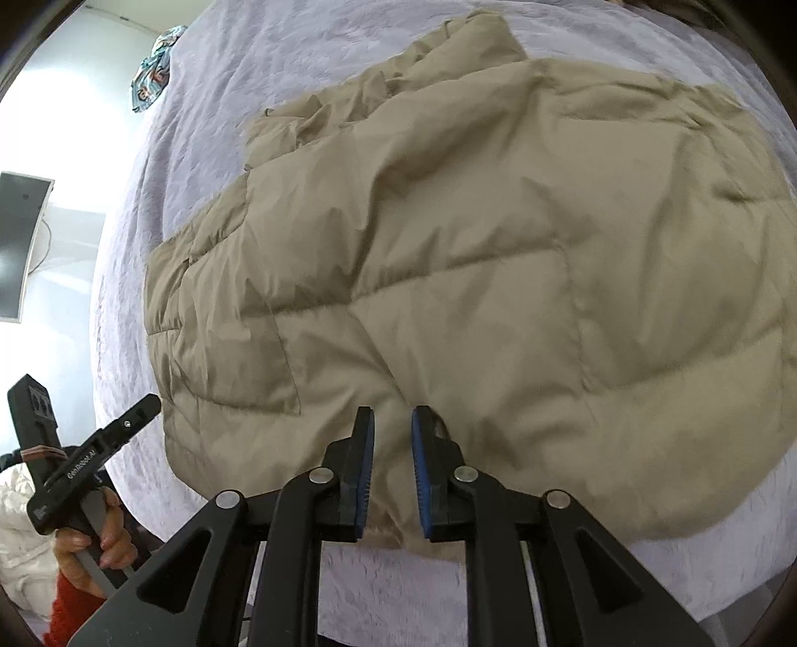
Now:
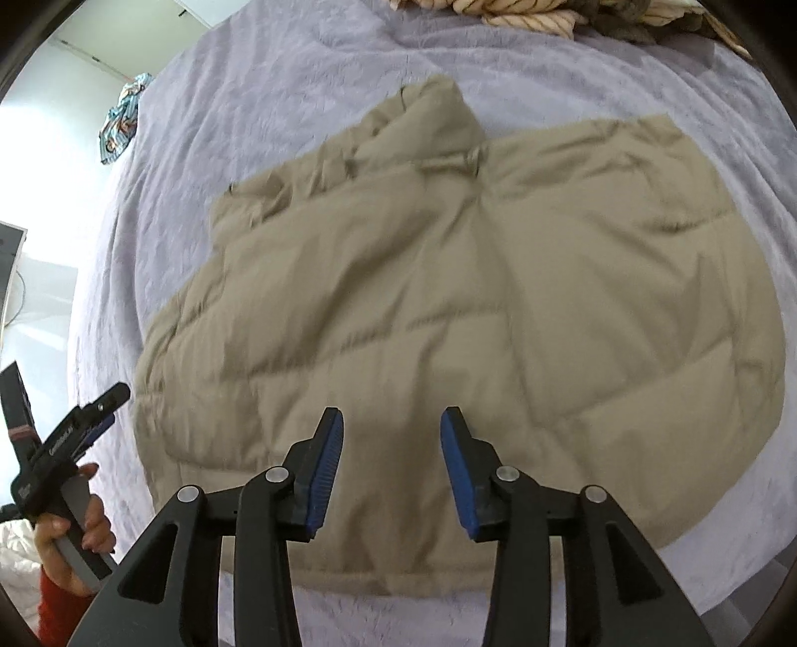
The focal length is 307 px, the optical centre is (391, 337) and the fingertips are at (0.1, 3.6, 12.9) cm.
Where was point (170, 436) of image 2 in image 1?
[187, 377]
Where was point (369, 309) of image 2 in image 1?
[407, 241]
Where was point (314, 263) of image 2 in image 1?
[349, 184]
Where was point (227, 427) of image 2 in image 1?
[251, 368]
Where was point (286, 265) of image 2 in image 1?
[317, 188]
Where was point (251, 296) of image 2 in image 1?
[277, 223]
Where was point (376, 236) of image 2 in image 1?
[421, 149]
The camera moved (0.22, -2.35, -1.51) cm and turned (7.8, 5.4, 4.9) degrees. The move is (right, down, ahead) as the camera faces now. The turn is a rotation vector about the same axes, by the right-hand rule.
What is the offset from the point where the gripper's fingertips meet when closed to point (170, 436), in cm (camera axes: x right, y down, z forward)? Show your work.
In image 1: (187, 377)
Lens distortion: too large to triangulate
Depth by eye ≈ 19.6 cm
Right of the camera ≈ -18.4 cm
Down from the camera ≈ 8.2 cm
Offset = (right, down, depth) − fingertips = (-18.4, 8.2, 19.6) − (0.1, 3.6, 12.9) = (-18.5, 4.6, 6.7) cm
Between the fingers? no
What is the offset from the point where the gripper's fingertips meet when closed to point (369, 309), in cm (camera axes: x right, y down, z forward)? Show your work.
In image 1: (407, 241)
Lens distortion: too large to triangulate
Depth by eye ≈ 16.4 cm
Right of the camera = (x − centre x) × depth ÷ focal length = (369 − 391) × 16.4 ÷ 307 = -1.2 cm
Down from the camera = (y − centre y) × depth ÷ focal length = (309 − 337) × 16.4 ÷ 307 = -1.5 cm
Offset = (right, down, depth) − fingertips = (-1.2, -1.5, 16.4) − (0.1, 3.6, 12.9) = (-1.3, -5.1, 3.5) cm
Between the fingers? no
